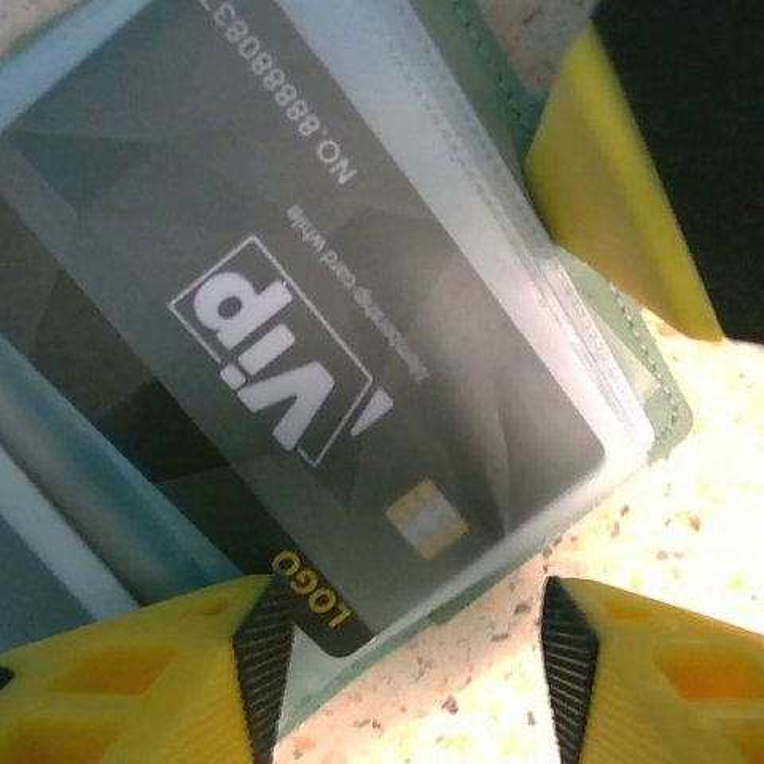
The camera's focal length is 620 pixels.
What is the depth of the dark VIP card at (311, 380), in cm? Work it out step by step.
Real size ≈ 8.5 cm
Edge pixels: (60, 85), (467, 564)
Size in pixels = √((467 - 60)² + (564 - 85)²) = 629 px
Distance = focal length · real size / size in pixels = 620 · 8.5 / 629 = 8.4 cm
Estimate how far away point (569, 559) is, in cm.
11.1
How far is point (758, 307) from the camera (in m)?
0.061
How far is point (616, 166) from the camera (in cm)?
6.4
